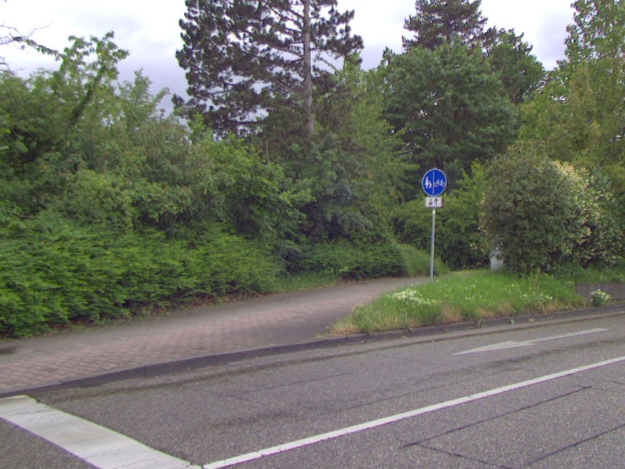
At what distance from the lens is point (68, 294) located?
11.3 meters

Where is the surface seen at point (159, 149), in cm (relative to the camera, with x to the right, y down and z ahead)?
(-342, -183, 1469)

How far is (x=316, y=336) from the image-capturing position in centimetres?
1000

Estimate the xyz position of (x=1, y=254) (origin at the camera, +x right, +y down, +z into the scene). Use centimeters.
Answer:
(-488, 30, 1032)

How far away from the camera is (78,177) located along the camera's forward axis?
12.5 m

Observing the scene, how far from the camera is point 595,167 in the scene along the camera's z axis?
1807 centimetres

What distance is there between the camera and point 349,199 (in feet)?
79.0

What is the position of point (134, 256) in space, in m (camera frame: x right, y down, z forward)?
(-3.44, 0.41, 12.72)

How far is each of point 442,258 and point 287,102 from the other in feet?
44.1

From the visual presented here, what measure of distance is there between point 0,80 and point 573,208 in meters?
14.3

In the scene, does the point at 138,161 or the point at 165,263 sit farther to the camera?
the point at 138,161

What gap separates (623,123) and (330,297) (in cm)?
1412

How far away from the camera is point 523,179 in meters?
16.3

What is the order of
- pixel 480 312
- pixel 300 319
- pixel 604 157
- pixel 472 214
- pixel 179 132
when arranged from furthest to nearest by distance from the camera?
1. pixel 472 214
2. pixel 604 157
3. pixel 179 132
4. pixel 480 312
5. pixel 300 319

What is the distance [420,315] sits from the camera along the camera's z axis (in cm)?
1168

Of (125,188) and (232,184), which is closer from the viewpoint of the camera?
(125,188)

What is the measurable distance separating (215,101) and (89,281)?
13.1 metres

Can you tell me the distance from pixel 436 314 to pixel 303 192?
26.5 feet

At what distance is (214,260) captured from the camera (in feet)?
50.2

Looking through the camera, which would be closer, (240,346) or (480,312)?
(240,346)

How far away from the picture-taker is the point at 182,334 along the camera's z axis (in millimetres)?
10473

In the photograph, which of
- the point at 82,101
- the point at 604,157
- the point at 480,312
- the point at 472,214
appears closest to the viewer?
the point at 480,312

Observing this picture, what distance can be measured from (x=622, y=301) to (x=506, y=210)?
411 centimetres
